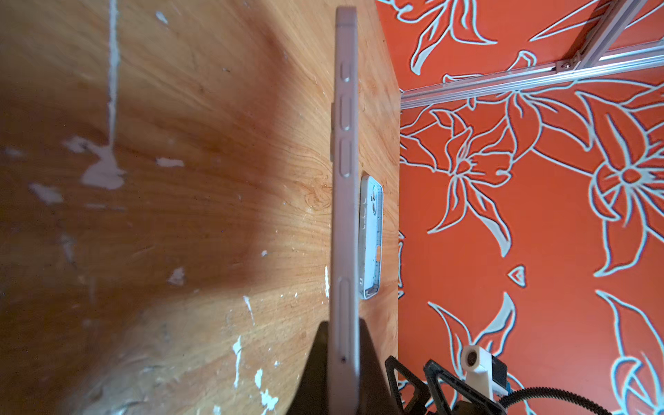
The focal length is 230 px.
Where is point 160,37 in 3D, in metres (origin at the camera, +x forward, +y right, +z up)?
(0.090, -0.069, 0.059)

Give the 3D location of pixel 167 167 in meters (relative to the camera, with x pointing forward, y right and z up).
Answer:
(0.092, -0.067, 0.012)

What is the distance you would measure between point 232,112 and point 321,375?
0.117 metres

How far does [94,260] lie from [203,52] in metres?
0.089

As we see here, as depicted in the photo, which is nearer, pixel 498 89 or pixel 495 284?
pixel 495 284

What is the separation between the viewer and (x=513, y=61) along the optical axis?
544 mm

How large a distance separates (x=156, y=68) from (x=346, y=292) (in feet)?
0.341

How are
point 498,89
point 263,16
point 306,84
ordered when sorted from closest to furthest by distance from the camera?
point 263,16 → point 306,84 → point 498,89

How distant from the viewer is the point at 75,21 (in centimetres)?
7.0

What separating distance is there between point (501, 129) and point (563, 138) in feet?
0.396

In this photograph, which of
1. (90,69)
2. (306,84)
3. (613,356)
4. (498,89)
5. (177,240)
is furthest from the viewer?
(498,89)

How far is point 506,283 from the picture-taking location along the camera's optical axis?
52.7 cm

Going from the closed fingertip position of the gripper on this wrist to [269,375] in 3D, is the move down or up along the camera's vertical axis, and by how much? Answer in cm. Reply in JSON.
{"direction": "down", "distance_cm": 5.0}

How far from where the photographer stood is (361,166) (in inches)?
12.38

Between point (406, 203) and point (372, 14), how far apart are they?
1.382ft

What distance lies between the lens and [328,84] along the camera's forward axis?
0.227m

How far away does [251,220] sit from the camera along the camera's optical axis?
13.1 centimetres

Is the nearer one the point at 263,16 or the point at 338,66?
the point at 338,66

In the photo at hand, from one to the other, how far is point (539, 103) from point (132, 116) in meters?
0.758

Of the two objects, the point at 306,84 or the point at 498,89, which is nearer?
the point at 306,84

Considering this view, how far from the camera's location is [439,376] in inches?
9.90

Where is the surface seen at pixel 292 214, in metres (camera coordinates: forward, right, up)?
(0.168, -0.033, -0.010)

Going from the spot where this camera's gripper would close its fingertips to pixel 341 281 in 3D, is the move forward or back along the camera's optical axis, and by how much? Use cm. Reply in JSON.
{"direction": "back", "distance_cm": 2.8}

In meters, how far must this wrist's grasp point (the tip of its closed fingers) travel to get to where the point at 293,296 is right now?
0.080

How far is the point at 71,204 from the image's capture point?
2.68 inches

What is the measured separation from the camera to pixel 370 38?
1.196ft

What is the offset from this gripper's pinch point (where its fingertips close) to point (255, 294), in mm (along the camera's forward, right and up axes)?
(40, -46, 0)
